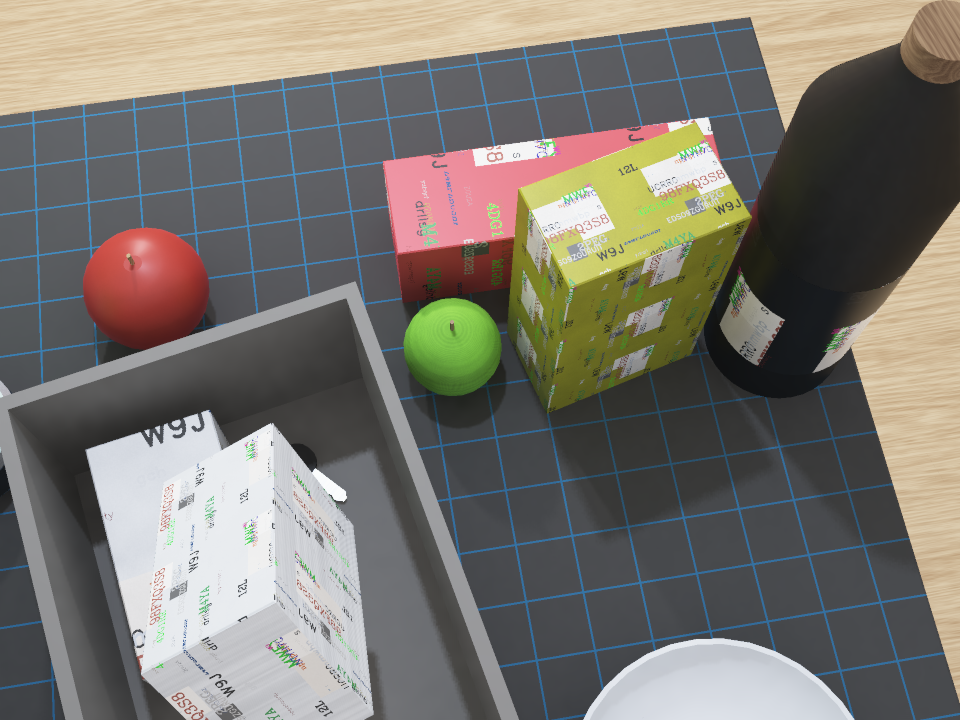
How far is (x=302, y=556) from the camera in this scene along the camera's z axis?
0.536m

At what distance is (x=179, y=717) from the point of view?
689 mm

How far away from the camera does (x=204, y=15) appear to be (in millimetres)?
1612

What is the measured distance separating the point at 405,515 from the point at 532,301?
0.155 metres

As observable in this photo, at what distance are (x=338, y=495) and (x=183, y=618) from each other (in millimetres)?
238

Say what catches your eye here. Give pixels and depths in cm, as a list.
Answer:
- bottle [843,210]: 56.1 cm

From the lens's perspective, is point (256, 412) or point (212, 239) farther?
point (212, 239)

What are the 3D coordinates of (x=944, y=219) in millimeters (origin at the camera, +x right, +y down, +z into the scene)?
(219, -66, 576)

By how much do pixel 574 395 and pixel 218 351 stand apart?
221 millimetres

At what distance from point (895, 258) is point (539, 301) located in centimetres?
18.5

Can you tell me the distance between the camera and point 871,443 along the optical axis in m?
0.758

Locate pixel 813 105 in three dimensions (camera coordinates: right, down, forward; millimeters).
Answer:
(154, -117, 563)

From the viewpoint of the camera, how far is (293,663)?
1.632 feet

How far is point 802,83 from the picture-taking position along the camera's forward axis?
1.583 m

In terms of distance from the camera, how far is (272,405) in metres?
0.756

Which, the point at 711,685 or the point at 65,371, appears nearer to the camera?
the point at 711,685

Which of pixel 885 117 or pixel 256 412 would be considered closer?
pixel 885 117

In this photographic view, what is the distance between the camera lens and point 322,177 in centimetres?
82.6
